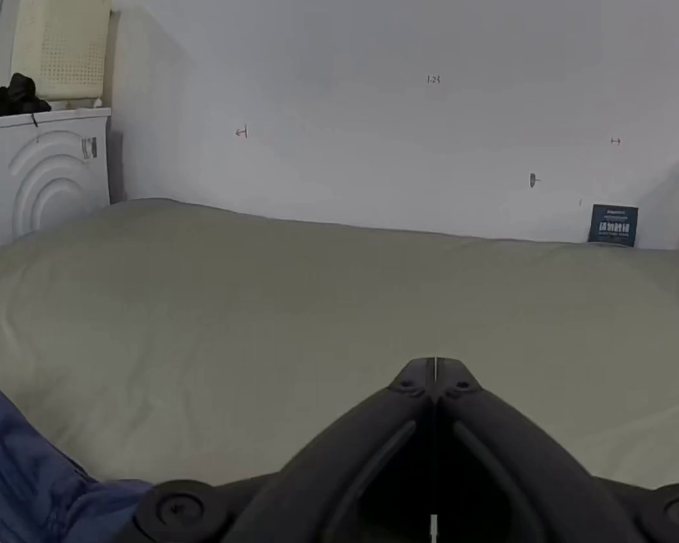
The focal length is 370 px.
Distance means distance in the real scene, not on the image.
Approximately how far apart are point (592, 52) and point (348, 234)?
3.052ft

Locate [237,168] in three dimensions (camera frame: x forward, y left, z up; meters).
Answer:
(1.237, 0.366, 0.339)

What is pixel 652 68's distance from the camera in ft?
2.354

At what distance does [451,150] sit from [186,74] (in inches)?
39.10

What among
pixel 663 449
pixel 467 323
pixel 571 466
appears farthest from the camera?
pixel 467 323

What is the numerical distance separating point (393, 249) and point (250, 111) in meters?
0.683

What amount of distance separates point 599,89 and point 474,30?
0.435 m

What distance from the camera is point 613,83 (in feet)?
2.575

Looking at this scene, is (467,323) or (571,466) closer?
(571,466)

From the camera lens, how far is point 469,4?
833mm

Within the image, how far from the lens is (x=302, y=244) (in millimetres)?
957

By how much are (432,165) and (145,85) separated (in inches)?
45.78

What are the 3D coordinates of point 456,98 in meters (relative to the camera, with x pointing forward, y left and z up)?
(0.954, -0.328, 0.504)

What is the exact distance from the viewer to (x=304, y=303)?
2.165ft

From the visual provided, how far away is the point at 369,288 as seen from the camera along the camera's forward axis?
0.720 m

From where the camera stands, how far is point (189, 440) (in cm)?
36.9

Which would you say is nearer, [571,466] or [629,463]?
[571,466]

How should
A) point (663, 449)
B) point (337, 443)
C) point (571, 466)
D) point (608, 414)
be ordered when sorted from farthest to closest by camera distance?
point (608, 414) → point (663, 449) → point (337, 443) → point (571, 466)

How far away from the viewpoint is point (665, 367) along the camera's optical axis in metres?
0.385

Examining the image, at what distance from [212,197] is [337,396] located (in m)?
1.062

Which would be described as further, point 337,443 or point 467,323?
point 467,323

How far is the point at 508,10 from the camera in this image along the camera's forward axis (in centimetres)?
80.4

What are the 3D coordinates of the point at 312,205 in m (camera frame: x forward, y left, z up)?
(1.205, 0.093, 0.210)
